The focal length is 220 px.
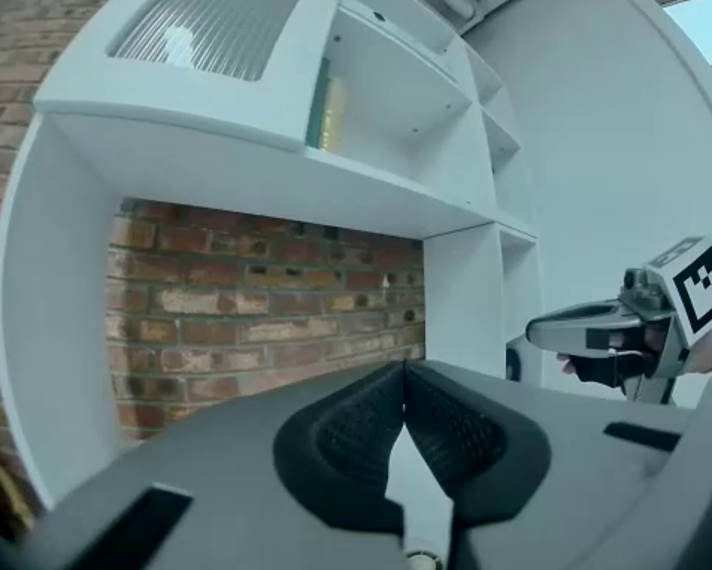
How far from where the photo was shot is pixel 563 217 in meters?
0.520

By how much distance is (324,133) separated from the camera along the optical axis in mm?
329

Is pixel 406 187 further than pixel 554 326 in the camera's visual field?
Yes

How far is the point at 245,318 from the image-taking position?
1.630 feet

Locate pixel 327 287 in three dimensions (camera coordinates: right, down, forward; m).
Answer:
(-0.073, 0.006, 0.589)

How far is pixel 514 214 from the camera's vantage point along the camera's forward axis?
0.602 m

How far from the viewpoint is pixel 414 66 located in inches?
13.39

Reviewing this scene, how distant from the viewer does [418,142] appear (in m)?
0.600

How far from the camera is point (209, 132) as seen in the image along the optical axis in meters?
0.180

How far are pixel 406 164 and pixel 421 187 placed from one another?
0.380 meters

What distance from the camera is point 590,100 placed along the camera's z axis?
14.36 inches

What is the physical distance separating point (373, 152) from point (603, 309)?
613mm

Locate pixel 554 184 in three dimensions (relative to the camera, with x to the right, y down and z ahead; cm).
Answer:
(67.2, -33.4, 53.3)

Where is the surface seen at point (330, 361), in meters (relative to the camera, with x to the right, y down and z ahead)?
(-0.068, 0.199, 0.590)

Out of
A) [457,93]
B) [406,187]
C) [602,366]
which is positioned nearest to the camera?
[602,366]

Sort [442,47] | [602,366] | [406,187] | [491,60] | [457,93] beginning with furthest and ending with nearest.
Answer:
[491,60], [442,47], [457,93], [406,187], [602,366]

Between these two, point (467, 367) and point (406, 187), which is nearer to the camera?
point (406, 187)

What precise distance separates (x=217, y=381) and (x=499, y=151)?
3.413 feet

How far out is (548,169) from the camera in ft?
1.781

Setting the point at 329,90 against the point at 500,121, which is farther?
the point at 500,121

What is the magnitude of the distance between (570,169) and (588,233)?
0.241m

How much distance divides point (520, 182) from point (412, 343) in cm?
66.1

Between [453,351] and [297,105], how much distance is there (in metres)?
0.584
